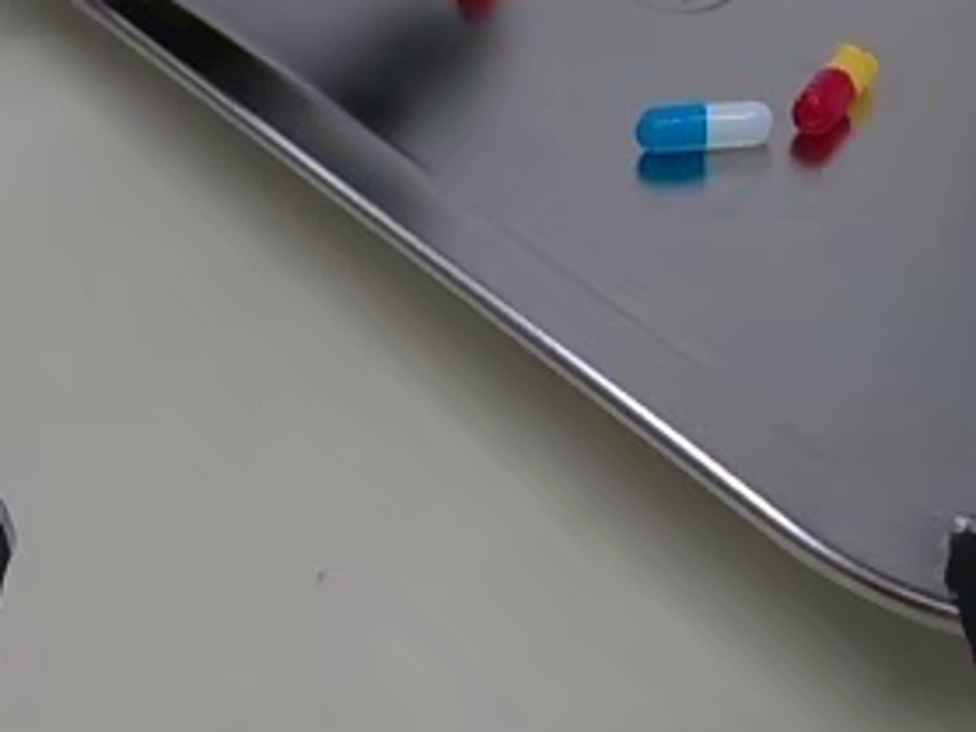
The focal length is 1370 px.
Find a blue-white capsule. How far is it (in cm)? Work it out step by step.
Location: (673, 124)
Endpoints: (637, 131), (770, 123)
Apparent span = √((770 - 637)² + (131 - 123)²) = 133 px
Physical span ≈ 2.2 cm
Depth = focal length · physical span / apparent span = 1370 · 2.2 / 133 = 22.7 cm
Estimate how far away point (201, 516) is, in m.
0.193
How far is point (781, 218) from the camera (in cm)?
21.3
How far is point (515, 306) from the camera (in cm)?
18.4
